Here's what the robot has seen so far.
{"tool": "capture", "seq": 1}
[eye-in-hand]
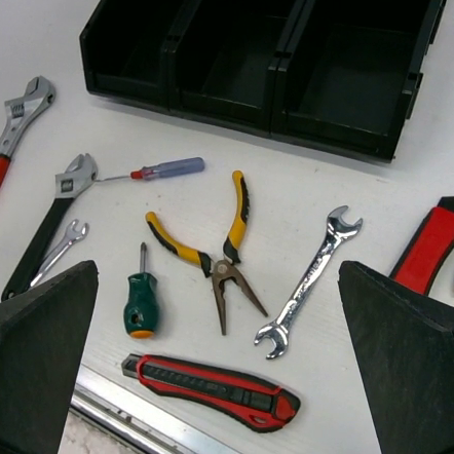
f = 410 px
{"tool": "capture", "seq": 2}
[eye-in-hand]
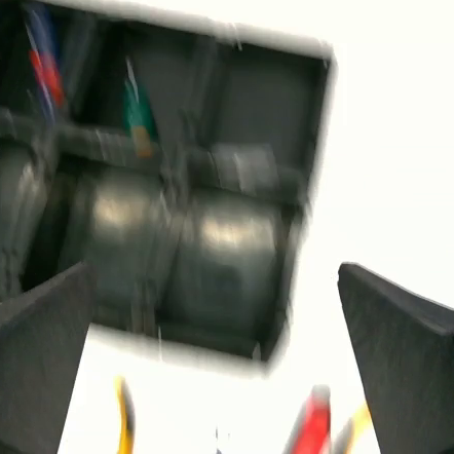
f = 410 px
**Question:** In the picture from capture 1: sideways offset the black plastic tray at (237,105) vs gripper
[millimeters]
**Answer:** 21 millimeters to the right.

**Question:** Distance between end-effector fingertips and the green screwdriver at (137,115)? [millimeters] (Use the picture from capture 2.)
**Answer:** 330 millimeters.

